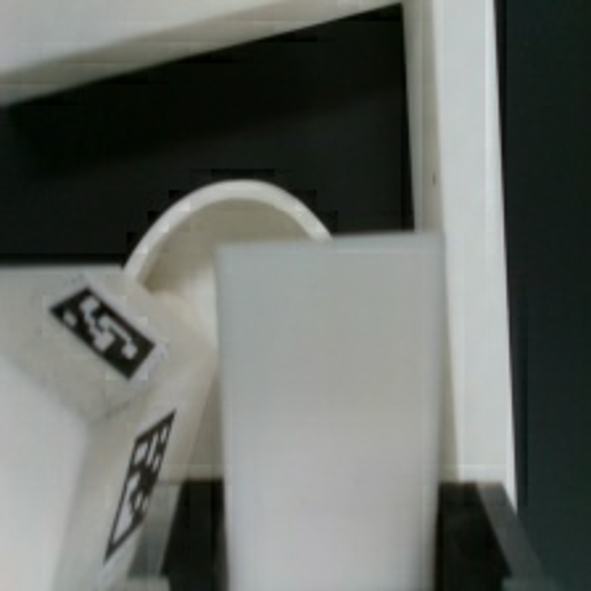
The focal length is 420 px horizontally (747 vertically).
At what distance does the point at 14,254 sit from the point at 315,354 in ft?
0.420

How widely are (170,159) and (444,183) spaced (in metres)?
0.101

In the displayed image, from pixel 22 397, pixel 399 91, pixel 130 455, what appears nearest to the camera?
pixel 22 397

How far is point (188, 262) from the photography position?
15.8cm

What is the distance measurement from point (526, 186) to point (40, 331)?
0.558 ft

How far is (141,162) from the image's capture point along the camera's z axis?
160 mm

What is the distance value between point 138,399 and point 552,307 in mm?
164

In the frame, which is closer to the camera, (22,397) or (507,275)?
(22,397)

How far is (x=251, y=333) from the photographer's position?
10.1 centimetres

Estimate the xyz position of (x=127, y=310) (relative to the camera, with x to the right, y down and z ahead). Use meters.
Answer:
(-0.050, 0.003, 0.121)

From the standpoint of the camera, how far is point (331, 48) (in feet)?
0.529

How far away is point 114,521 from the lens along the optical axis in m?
0.099

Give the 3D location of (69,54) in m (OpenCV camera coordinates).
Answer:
(-0.070, -0.040, 0.127)

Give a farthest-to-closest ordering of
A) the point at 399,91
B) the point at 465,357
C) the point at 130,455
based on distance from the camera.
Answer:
the point at 399,91, the point at 465,357, the point at 130,455

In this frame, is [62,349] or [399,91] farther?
[399,91]

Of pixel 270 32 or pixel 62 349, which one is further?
pixel 270 32

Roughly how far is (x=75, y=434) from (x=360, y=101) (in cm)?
12.2

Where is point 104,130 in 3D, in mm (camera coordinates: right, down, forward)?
(-74, -34, 158)

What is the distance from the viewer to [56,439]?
0.076 meters

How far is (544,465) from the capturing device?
0.181 m

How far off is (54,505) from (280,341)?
5.0 centimetres

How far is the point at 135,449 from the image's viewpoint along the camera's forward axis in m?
0.099

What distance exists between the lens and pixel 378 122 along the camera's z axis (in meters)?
0.165
